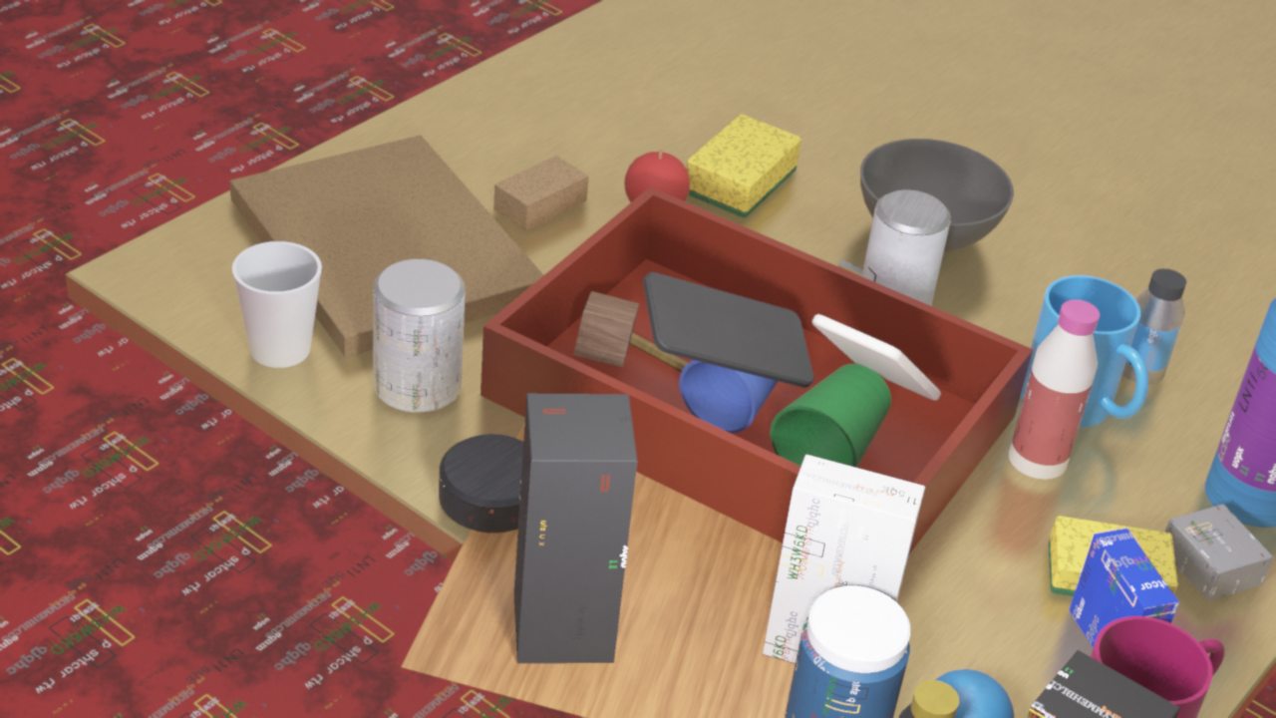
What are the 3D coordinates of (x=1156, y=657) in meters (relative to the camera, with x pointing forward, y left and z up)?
(1.418, -0.377, -0.217)

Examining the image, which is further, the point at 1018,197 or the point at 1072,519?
the point at 1018,197

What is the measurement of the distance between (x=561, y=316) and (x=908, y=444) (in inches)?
12.57

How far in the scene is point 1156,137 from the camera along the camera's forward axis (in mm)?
2066

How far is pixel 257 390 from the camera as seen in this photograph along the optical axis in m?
1.626

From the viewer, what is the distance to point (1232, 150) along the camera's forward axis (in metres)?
2.059

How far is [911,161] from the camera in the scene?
75.45 inches

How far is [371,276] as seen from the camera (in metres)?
1.722

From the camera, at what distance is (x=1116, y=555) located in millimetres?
1437

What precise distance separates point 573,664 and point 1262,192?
979 millimetres

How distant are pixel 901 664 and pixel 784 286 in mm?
501

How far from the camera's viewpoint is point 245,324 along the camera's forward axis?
5.361 ft

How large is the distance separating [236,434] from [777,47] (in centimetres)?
102.5

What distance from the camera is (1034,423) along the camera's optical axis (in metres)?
1.595

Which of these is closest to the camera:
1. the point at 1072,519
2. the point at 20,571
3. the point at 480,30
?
the point at 1072,519

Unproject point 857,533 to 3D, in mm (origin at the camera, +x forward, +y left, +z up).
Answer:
(1344, -151, -120)

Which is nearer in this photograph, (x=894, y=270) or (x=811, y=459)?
(x=811, y=459)

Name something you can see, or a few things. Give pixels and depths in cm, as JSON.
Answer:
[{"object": "box", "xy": [573, 527], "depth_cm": 133.3}, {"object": "cup", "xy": [842, 404], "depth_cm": 155.7}]
